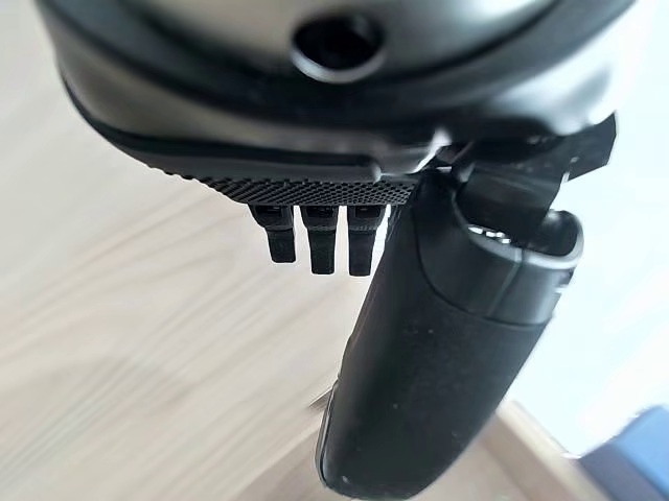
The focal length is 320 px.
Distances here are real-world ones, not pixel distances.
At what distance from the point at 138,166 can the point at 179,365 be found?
5.99 inches

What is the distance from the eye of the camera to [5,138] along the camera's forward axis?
0.563 ft

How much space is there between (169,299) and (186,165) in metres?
0.20

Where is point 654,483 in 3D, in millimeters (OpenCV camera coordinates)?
(158, 114, 160)

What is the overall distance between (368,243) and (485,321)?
0.10m

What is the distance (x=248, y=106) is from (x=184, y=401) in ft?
0.93

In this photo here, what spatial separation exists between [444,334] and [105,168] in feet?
0.74

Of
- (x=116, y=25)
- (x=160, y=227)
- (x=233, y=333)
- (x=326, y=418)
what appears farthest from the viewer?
(x=233, y=333)

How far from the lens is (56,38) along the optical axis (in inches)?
1.68

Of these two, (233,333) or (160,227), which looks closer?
(160,227)

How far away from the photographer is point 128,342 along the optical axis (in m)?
0.23

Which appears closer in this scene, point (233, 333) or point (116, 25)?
point (116, 25)

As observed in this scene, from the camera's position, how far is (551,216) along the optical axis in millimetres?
63

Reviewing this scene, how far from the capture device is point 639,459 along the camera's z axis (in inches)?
6.58

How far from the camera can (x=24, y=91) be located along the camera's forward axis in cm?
16.8

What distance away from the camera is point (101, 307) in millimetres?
217

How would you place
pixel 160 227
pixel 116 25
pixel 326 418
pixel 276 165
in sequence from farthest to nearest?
pixel 160 227 → pixel 326 418 → pixel 276 165 → pixel 116 25

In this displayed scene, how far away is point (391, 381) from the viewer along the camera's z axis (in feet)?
0.23

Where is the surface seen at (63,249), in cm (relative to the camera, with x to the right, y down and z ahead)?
(-17.9, -0.8, 19.8)

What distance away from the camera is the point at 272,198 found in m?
0.10

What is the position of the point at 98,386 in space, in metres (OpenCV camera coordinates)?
(-0.183, 0.090, 0.233)

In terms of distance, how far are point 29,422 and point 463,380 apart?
30.6cm

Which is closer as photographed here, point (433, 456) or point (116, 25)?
point (116, 25)
